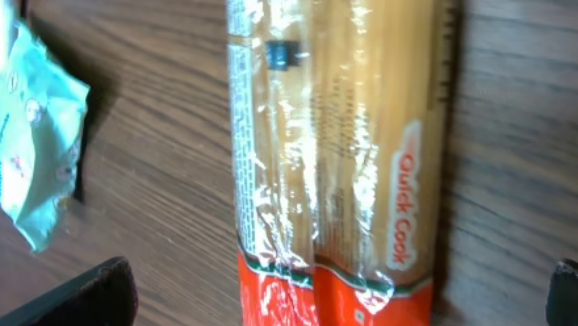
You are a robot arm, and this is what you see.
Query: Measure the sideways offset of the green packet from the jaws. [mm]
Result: 163mm to the left
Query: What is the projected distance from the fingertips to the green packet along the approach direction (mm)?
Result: 132mm
